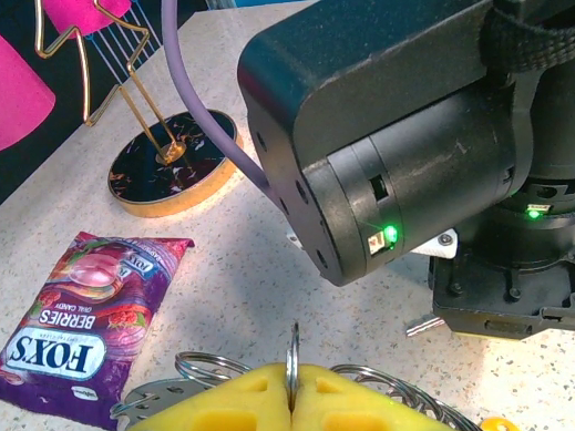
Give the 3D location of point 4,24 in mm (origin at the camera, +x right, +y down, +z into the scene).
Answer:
(-350, -236, 537)

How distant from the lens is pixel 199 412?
70 mm

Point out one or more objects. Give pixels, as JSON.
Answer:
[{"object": "thin grey metal keyring", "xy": [293, 349]}]

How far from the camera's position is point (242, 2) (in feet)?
2.684

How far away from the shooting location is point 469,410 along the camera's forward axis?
24.4 centimetres

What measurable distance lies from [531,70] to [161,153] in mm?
412

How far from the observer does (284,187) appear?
127 mm

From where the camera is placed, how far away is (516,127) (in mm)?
107

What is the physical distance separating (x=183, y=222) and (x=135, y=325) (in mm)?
123

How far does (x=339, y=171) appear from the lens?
99mm

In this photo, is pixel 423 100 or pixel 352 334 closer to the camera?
pixel 423 100

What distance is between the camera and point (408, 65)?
0.092m

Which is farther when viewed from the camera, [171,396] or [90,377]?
[90,377]

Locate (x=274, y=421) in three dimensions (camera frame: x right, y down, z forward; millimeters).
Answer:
(-2, 33, 67)

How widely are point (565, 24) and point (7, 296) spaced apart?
19.54 inches

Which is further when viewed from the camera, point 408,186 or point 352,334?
point 352,334

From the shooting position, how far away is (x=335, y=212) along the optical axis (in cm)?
10.1

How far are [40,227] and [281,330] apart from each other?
34.0cm
